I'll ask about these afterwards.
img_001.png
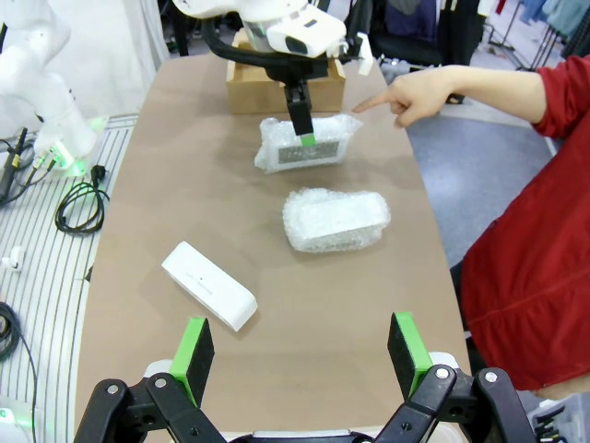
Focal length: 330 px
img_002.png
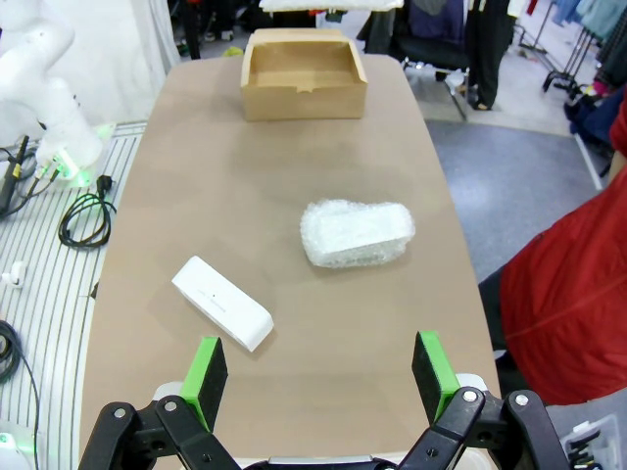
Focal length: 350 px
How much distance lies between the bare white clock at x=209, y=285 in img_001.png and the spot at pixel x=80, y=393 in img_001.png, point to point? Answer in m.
0.277 meters
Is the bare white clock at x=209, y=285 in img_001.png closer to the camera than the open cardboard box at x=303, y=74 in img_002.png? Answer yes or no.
yes
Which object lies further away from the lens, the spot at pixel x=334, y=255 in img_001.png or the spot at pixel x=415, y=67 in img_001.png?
the spot at pixel x=415, y=67 in img_001.png
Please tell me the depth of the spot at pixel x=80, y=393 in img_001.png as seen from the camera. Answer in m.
0.388 meters
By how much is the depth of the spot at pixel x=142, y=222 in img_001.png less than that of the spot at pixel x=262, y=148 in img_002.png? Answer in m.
0.106 meters
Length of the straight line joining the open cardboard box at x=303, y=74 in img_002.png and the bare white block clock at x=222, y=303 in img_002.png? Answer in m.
0.604 meters
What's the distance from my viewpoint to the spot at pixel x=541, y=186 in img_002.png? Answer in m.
1.865 meters
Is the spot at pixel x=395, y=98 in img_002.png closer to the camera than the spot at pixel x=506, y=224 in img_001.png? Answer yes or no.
no
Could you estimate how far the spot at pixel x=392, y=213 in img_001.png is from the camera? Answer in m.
0.571 meters
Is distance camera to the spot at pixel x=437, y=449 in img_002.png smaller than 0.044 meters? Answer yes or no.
no
